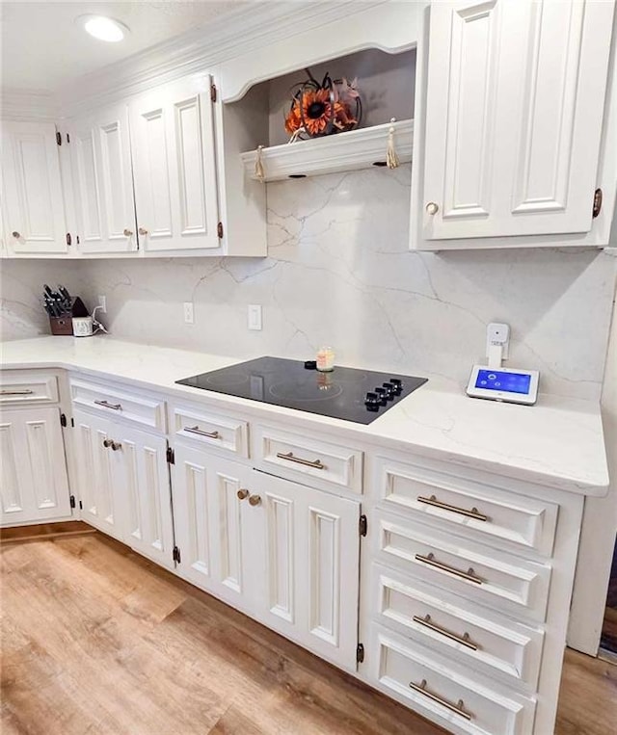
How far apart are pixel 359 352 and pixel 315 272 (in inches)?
15.7

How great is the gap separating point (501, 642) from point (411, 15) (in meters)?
1.74

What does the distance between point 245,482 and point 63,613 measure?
3.43 feet

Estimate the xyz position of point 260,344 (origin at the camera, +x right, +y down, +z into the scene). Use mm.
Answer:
(-232, -113, 2139)

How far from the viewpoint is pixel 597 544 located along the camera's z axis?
4.97 ft

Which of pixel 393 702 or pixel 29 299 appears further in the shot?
pixel 29 299

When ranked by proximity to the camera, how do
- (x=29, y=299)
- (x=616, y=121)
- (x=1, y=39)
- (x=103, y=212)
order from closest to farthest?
(x=616, y=121)
(x=1, y=39)
(x=103, y=212)
(x=29, y=299)

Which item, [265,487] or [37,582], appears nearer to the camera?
[265,487]

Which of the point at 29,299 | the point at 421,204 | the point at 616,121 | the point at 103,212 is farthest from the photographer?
the point at 29,299

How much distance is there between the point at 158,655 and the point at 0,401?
1.38 metres

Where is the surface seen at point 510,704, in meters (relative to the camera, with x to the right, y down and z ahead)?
(0.51, 0.85, 1.11)

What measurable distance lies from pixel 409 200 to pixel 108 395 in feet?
4.87

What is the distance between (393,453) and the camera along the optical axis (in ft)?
3.87

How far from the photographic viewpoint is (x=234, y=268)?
7.07ft

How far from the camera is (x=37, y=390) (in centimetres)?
214

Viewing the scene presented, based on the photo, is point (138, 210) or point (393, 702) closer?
point (393, 702)

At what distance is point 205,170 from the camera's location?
180cm

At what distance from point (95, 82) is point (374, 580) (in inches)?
97.3

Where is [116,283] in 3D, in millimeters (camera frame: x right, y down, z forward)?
(-1188, -518, 2717)

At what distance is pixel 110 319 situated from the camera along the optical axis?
280cm

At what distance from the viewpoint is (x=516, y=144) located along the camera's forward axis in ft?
3.80

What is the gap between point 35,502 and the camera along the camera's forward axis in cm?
225

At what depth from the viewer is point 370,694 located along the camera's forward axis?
4.79ft
